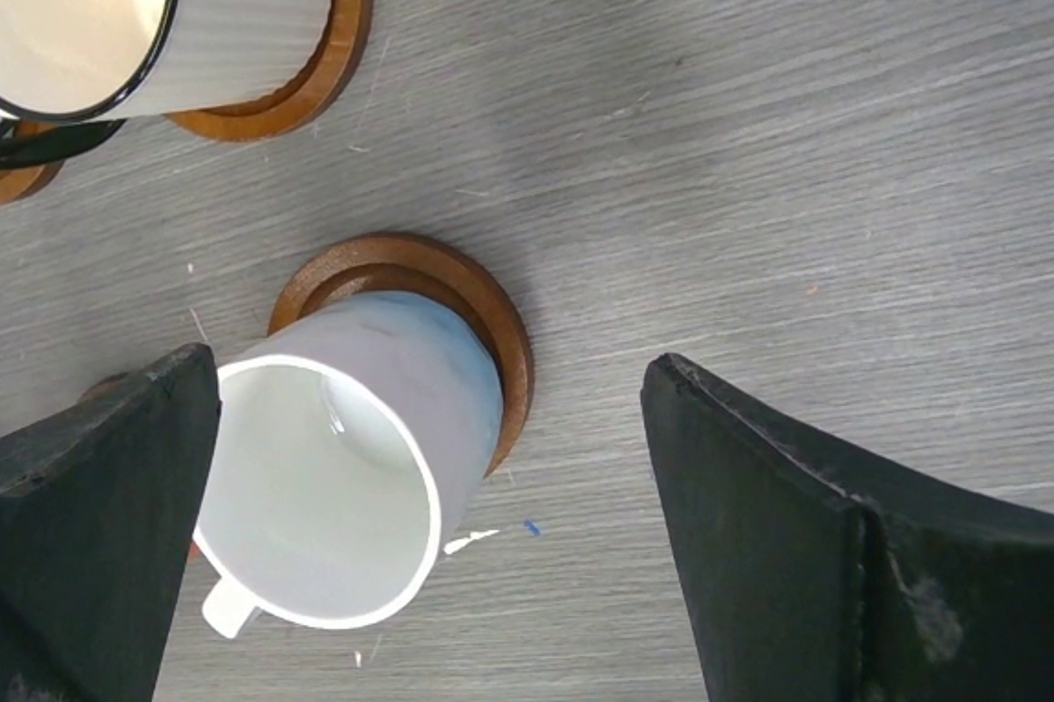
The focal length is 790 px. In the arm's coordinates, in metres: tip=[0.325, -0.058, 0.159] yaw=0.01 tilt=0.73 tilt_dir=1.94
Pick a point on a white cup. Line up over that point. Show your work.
White cup: pixel (319, 501)
Spot straight below the gripper: (557, 246)
Error right in the image ≈ -0.074 m
Error up in the image ≈ -0.088 m
Image right, in the arm's axes = (cos(yaw), sin(yaw)) = (cos(0.01), sin(0.01)) = (1.000, 0.010)
Image up, in the arm's axes = (-sin(yaw), cos(yaw)) = (-0.010, 1.000)
Move = error right · image right + error up · image up = -0.074 · (1.000, 0.010) + (-0.088) · (-0.010, 1.000) = (-0.073, -0.089) m
Goal = tip + move = (0.325, -0.058) + (-0.073, -0.089) = (0.252, -0.147) m
Length of the move = √((-0.073)² + (-0.089)²) = 0.115 m
Lined up already (within 0.02 m)? 0.115 ≥ 0.02, so no
